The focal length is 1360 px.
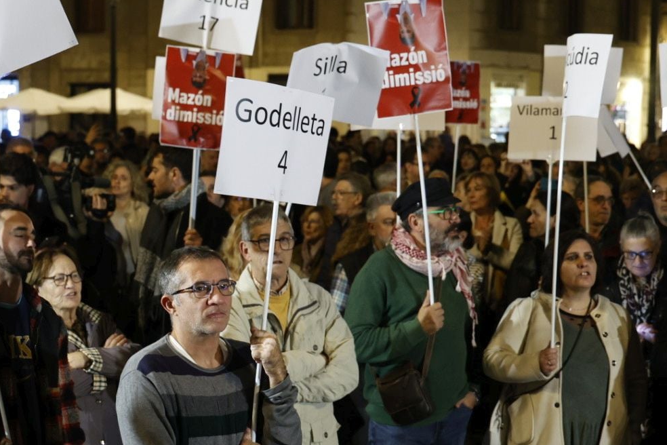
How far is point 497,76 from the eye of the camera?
36.5 metres

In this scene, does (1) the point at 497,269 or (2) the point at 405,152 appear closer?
(1) the point at 497,269

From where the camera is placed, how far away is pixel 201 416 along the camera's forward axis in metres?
4.38

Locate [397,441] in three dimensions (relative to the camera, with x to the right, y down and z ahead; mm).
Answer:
(291, 998, 6220)

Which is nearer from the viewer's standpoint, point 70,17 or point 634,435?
point 634,435

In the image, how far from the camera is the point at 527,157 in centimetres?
1021

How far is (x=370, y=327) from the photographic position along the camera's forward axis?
6.30 metres

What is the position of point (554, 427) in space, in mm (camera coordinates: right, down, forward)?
(1010, 937, 6297)

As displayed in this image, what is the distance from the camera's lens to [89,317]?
19.9 ft

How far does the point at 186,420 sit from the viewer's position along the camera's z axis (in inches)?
172

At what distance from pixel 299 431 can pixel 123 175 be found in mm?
5350

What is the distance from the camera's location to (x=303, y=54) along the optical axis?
7.23 metres

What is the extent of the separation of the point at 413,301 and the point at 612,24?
35.7 m

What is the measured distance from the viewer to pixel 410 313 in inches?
248

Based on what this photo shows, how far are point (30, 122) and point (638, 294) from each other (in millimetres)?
31039

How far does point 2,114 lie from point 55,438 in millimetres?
29327

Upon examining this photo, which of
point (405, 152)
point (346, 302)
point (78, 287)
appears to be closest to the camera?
point (78, 287)

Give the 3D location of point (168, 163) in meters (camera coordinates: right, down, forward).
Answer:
(-1.16, -0.42, 9.51)

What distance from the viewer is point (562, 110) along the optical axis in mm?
8759

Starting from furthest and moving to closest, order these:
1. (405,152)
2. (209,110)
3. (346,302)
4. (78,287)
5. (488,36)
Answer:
(488,36)
(405,152)
(209,110)
(346,302)
(78,287)

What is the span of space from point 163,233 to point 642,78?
34600mm

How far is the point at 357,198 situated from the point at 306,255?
65cm
